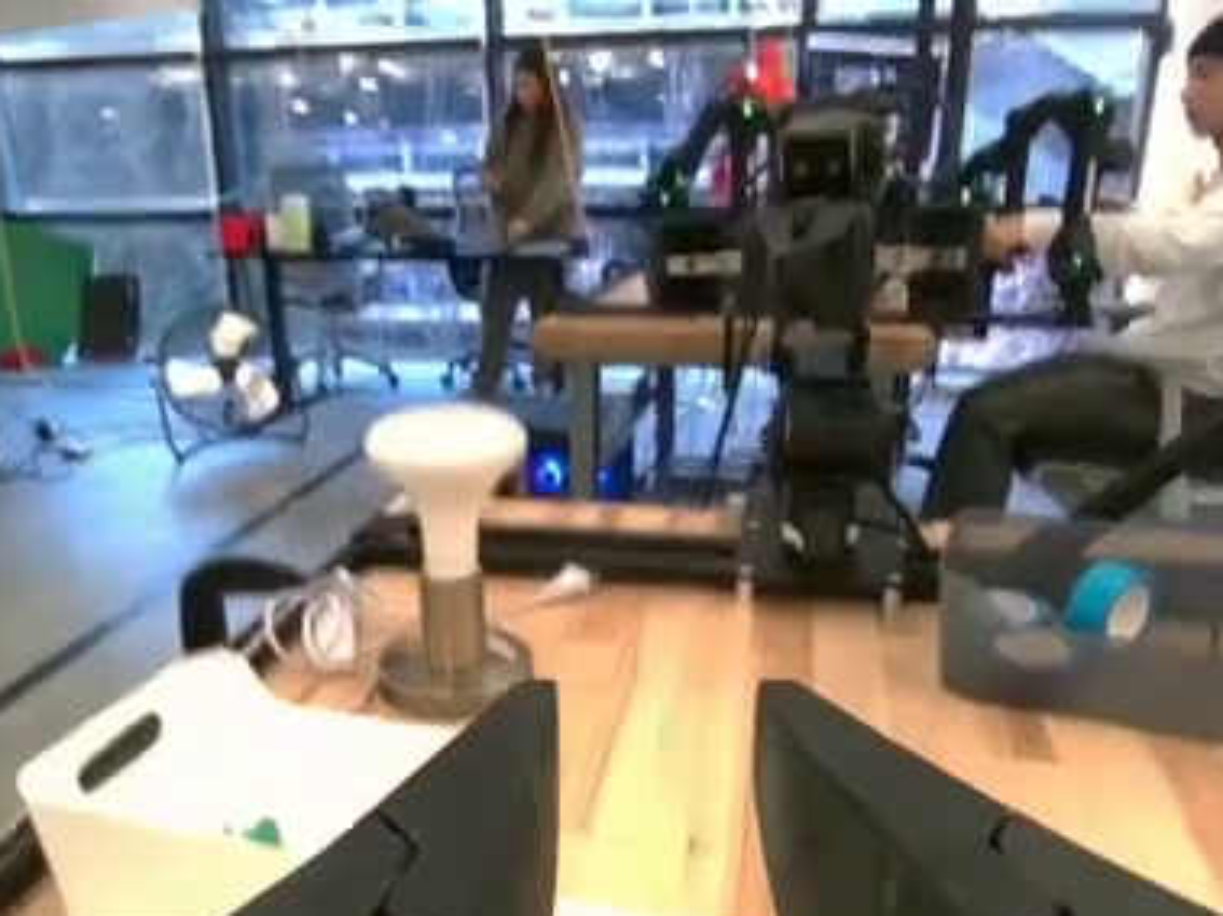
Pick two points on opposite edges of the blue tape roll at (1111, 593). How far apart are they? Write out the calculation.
Real span ≈ 4.7 cm
Edges: (1071, 592), (1151, 606)
Span in the image = √((1151 − 1071)² + (606 − 592)²) = 81 px
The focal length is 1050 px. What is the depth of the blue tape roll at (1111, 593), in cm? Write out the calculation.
Distance from the camera = focal length × real span / span in the image = 1050 × 4.7 / 81 = 60.9 cm
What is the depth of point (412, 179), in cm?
482.2
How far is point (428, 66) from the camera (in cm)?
466.9
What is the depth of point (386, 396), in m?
4.807
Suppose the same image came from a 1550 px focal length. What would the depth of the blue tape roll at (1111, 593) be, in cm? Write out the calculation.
Distance from the camera = focal length × real span / span in the image = 1550 × 4.7 / 81 = 89.9 cm
